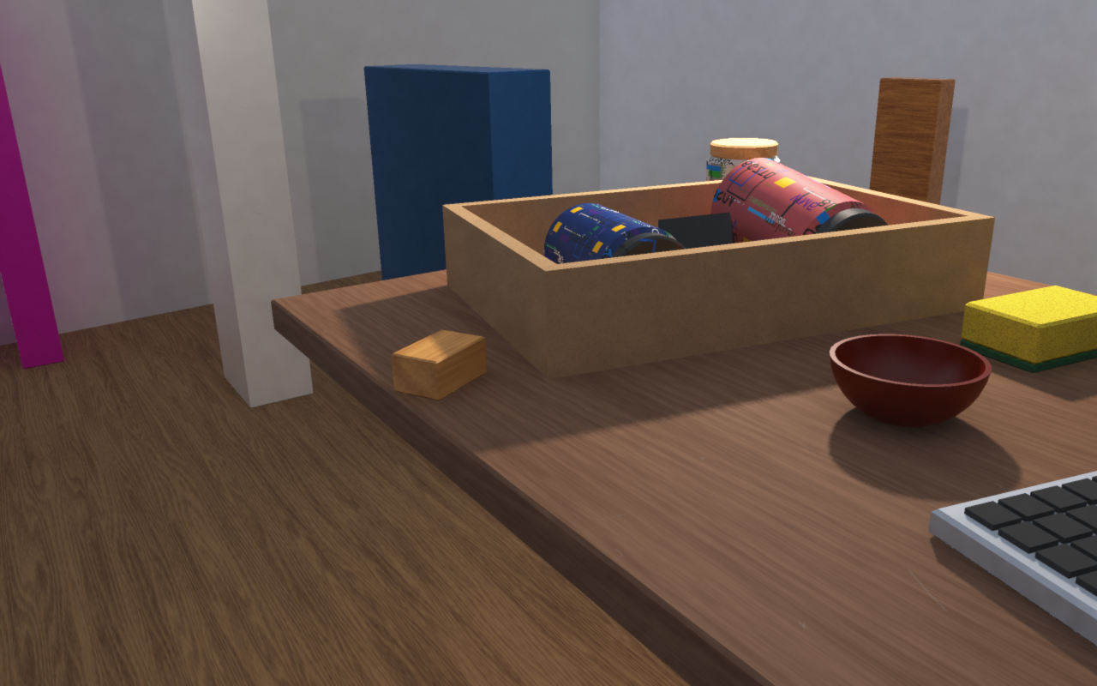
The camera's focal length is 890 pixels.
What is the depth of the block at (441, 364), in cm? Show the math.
Physical size ≈ 6.7 cm
Endpoints: (394, 387), (484, 343)
Apparent size = √((484 - 394)² + (387 - 343)²) = 100 px
Distance = focal length · physical size / apparent size = 890 · 6.7 / 100 = 59.6 cm
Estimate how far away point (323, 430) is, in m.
2.762
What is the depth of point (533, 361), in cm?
62.1
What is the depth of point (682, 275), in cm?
61.2
